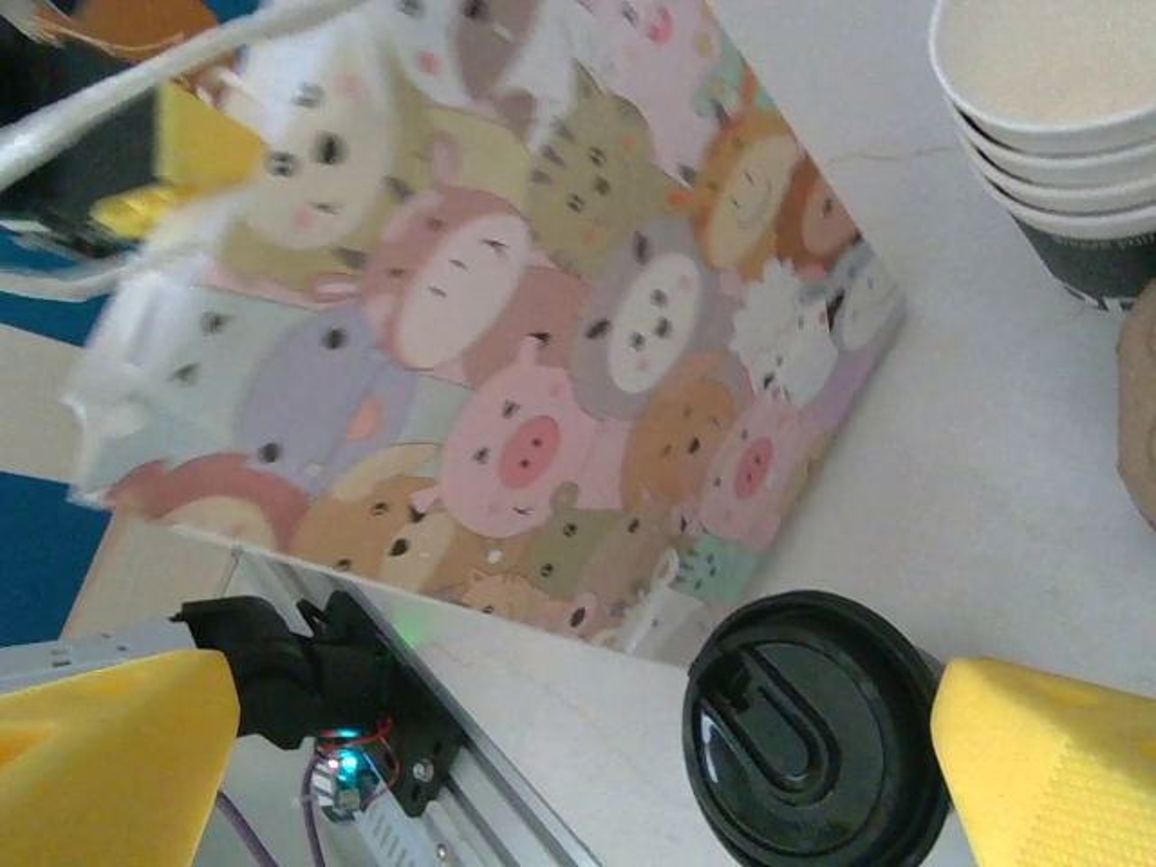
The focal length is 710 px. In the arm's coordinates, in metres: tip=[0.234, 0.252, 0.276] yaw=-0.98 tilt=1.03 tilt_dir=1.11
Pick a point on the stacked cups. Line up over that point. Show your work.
Stacked cups: at (1066, 127)
Spot straight below the gripper: (914, 700)
Gap right in the image ≈ 0.069 m
Gap up in the image ≈ 0.135 m
Image right, in the arm's axes = (cos(yaw), sin(yaw)) = (cos(-0.98), sin(-0.98)) = (0.557, -0.830)
Image up, in the arm's axes = (-sin(yaw), cos(yaw)) = (0.830, 0.557)
Move = gap right × image right + gap up × image up = 0.069 × (0.557, -0.830) + 0.135 × (0.830, 0.557) = (0.150, 0.018) m
New position = tip + move = (0.234, 0.252) + (0.150, 0.018) = (0.384, 0.270) m
Distance to move = √(0.150² + 0.018²) = 0.151 m
Lined up before the move (within 0.02 m)? 0.151 ≥ 0.02, so no
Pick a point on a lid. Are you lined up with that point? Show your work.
Lid: at (813, 732)
Spot straight below the gripper: (914, 700)
Gap right in the image ≈ -0.028 m
Gap up in the image ≈ -0.009 m
Image right, in the arm's axes = (cos(yaw), sin(yaw)) = (cos(-0.98), sin(-0.98)) = (0.557, -0.830)
Image up, in the arm's axes = (-sin(yaw), cos(yaw)) = (0.830, 0.557)
Move = gap right × image right + gap up × image up = -0.028 × (0.557, -0.830) + (-0.009) × (0.830, 0.557) = (-0.023, 0.018) m
New position = tip + move = (0.234, 0.252) + (-0.023, 0.018) = (0.211, 0.270) m
Distance to move = √((-0.023)² + 0.018²) = 0.029 m
Lined up (within 0.02 m)? 0.029 ≥ 0.02, so no
